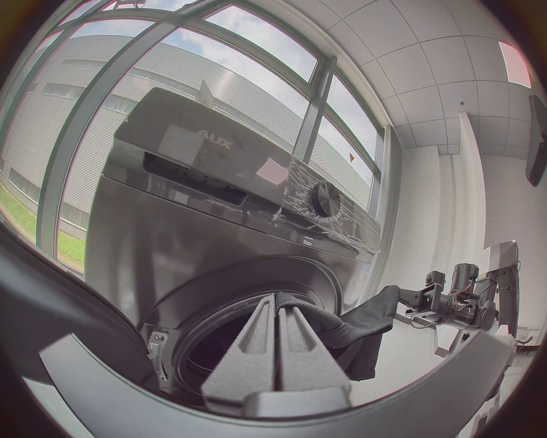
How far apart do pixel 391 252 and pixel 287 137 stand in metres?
2.232

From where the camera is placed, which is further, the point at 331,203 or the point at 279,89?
the point at 279,89

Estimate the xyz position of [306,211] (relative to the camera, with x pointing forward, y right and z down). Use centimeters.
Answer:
(21.4, 4.8, -1.0)

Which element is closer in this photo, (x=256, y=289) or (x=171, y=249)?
(x=171, y=249)

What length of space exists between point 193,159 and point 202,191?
0.035 meters

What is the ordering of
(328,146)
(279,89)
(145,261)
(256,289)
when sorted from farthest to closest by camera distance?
(328,146), (279,89), (256,289), (145,261)

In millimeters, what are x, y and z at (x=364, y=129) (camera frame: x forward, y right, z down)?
(1694, 1299, -1270)

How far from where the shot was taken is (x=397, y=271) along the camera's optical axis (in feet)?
5.665

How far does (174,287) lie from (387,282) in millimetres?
2648

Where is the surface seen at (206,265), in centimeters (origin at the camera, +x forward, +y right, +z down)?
(16.2, -7.9, 5.6)

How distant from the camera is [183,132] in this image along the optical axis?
0.422 ft

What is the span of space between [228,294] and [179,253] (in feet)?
0.292

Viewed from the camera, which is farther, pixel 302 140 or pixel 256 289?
pixel 302 140

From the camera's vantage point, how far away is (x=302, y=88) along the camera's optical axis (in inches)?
42.76

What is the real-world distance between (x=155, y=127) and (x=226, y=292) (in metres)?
0.216

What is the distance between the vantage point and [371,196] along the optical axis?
1887mm

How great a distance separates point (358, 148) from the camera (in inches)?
61.54

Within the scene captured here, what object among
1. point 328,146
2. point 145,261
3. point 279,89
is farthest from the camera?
point 328,146

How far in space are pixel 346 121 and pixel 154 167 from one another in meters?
1.979

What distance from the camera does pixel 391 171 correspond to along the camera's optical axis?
1694mm

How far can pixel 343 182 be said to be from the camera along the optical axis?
1.526m

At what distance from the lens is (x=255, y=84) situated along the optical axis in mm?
939

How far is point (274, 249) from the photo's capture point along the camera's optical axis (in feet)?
0.671
